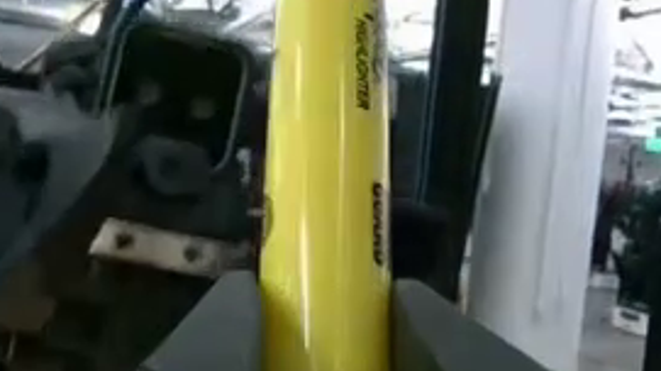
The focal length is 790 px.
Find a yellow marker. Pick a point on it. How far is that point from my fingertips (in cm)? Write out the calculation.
Where the fingertips would meet: pixel (336, 314), depth ≈ 11.0 cm
Yellow marker: pixel (330, 196), depth ≈ 10.6 cm
Forward = object depth − fingertip depth = 10.6 − 11.0 = -0.4 cm
Right of the fingertips ≈ -0.1 cm
Down from the fingertips ≈ -1.6 cm
Total distance = √(forward² + right² + down²) = √((-0.4)² + (-0.1)² + (-1.6)²) = 1.7 cm
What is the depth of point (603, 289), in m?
5.48
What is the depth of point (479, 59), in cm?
63.8
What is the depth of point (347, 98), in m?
0.11
